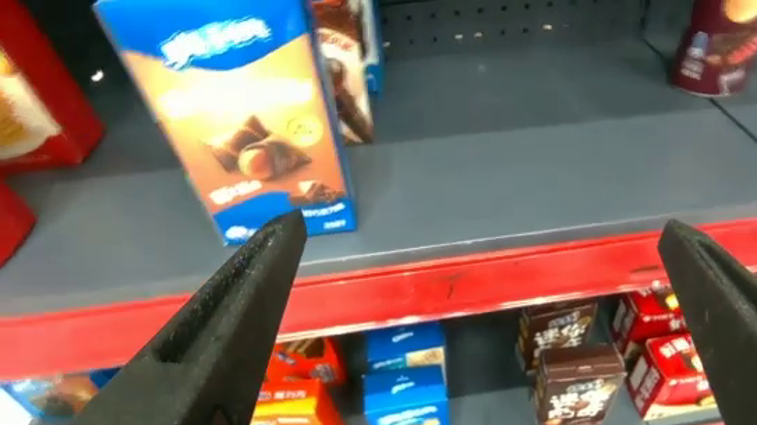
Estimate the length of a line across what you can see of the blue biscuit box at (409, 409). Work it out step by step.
True size ≈ 8.5 cm
Opposite edges: (367, 416), (448, 404)
Size in the image = √((448 - 367)² + (416 - 404)²) = 82 px
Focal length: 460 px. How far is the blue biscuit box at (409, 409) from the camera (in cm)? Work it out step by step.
Depth = focal length · true size / size in the image = 460 · 8.5 / 82 = 47.7 cm
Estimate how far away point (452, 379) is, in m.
0.601
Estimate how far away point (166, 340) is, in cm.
8.1
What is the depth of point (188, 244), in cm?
27.5
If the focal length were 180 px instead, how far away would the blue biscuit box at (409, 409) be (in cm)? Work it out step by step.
Depth = focal length · true size / size in the image = 180 · 8.5 / 82 = 18.7 cm
